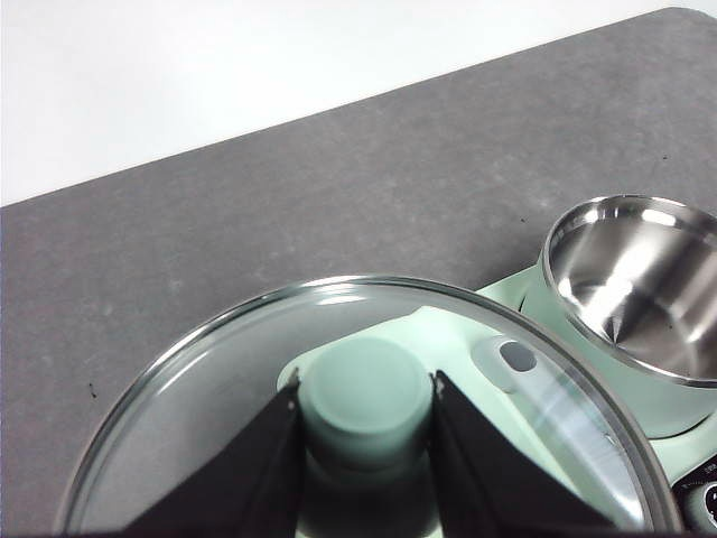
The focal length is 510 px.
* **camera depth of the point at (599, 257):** 39.8 cm.
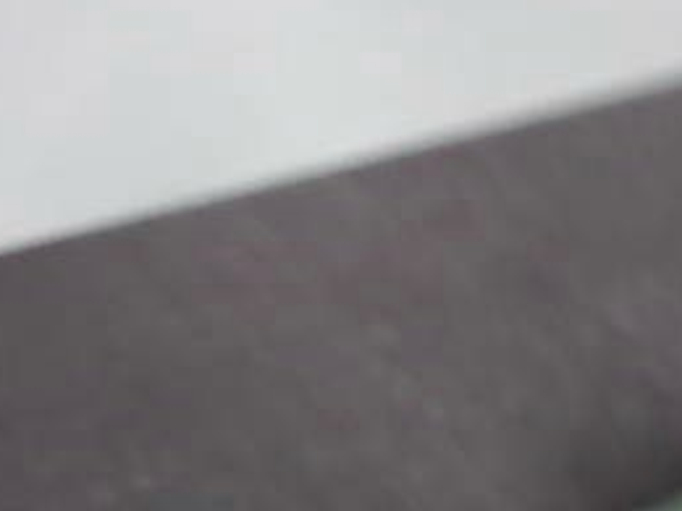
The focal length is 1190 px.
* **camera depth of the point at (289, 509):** 50.2 cm.
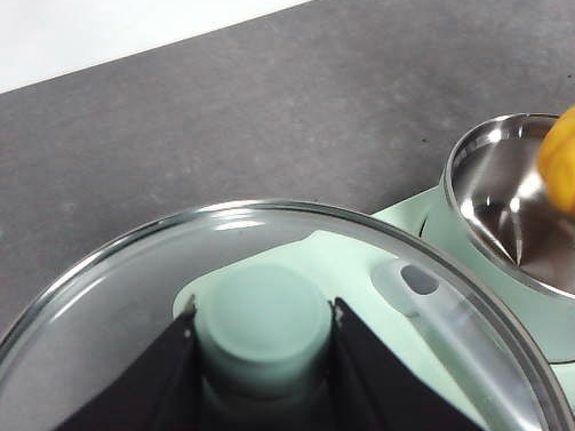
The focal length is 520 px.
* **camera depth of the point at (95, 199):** 50.1 cm.
